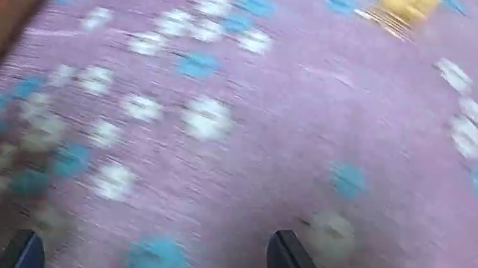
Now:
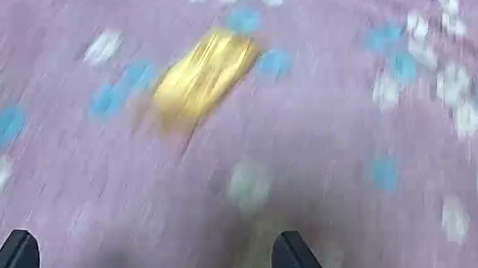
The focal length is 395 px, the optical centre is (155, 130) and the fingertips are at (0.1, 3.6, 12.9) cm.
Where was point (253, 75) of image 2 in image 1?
[441, 7]
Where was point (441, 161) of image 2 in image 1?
out of view
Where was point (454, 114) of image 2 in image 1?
out of view
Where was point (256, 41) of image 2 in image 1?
out of view
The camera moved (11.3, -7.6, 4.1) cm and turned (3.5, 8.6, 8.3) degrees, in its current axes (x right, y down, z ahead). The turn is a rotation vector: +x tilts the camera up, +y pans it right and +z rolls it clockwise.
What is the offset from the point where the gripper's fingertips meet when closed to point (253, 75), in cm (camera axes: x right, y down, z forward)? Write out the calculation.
Same point in image 1: (441, 7)
Lens distortion: too large to triangulate
Depth by eye ≈ 23.0 cm
Right of the camera ≈ 5.9 cm
Down from the camera ≈ -3.3 cm
From the fingertips = (right, down, depth) - fingertips = (5.9, -3.3, 23.0) - (0.1, 3.6, 12.9) = (5.8, -6.9, 10.1) cm
Between the fingers? no
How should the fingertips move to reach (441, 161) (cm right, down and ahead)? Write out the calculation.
Same point in image 1: out of view, so can't triangulate
Depth by eye ≈ 17.2 cm
Right of the camera ≈ 15.6 cm
Down from the camera ≈ 1.7 cm
From the fingertips = (right, down, depth) - fingertips = (15.6, 1.7, 17.2) - (0.1, 3.6, 12.9) = (15.5, -1.9, 4.3) cm
Between the fingers? no
